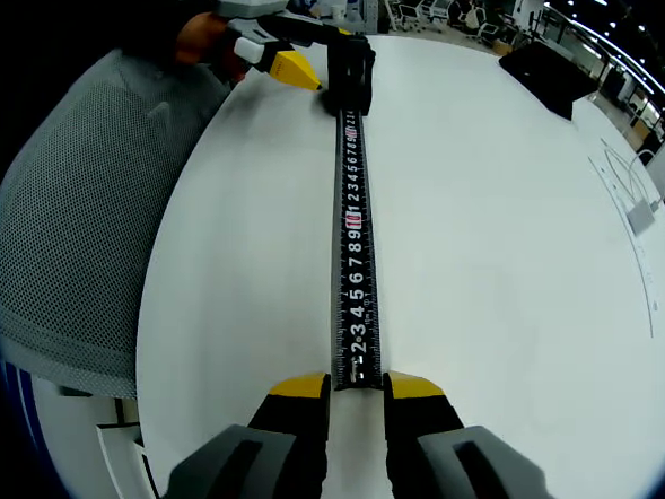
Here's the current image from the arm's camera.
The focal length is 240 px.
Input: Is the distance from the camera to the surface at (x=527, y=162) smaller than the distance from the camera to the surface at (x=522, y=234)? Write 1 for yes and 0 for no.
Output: 0
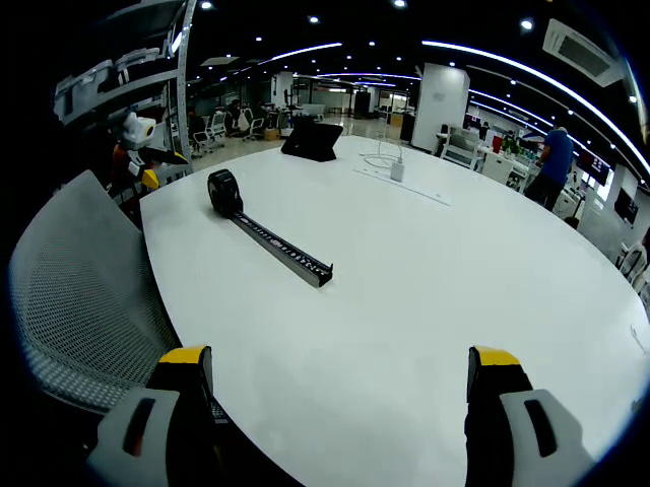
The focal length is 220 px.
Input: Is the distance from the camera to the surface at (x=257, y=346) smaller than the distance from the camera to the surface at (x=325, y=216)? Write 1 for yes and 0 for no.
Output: 1
